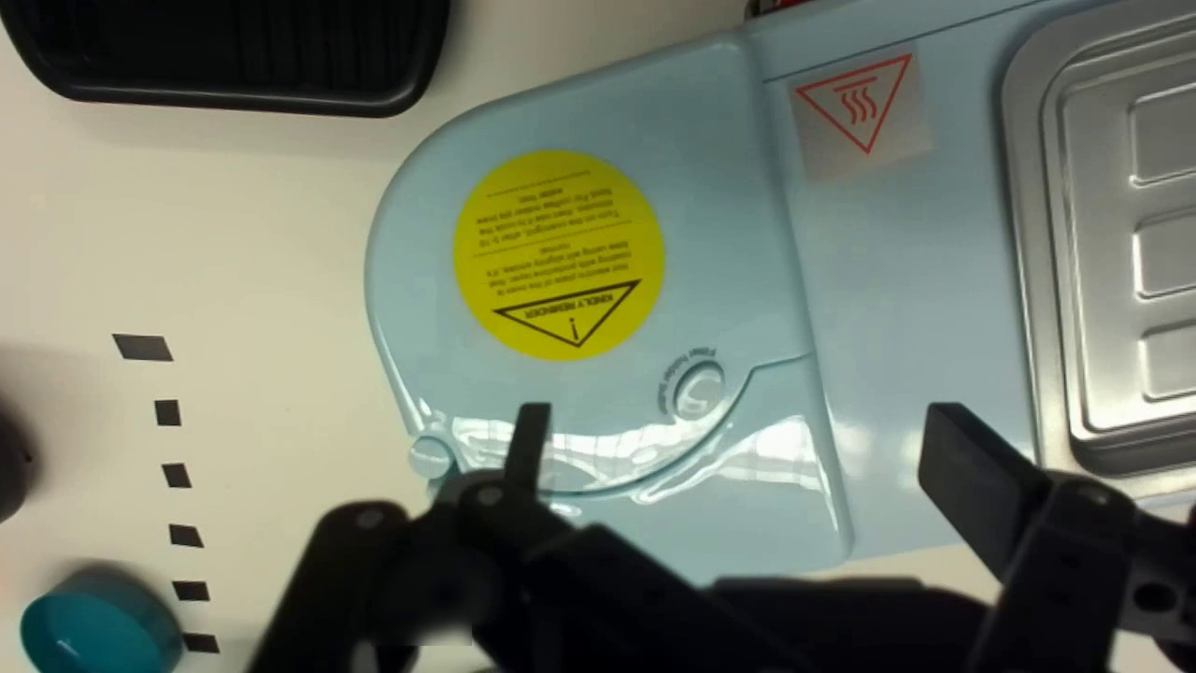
grip width for the yellow warning sticker	0.064m.
